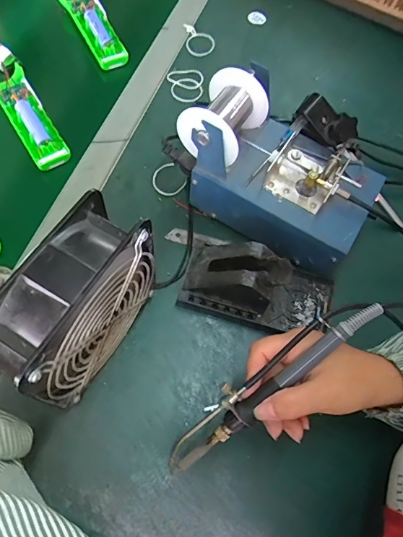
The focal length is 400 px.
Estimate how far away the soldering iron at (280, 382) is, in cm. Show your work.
Edge pixels: (170, 460), (382, 307)
Physical span across the view ≈ 20.1 cm
Span in the image = √((382 − 170)² + (460 − 307)²) = 261 px
Distance = focal length × physical span ÷ span in the image = 400 × 20.1 ÷ 261 = 30.8 cm
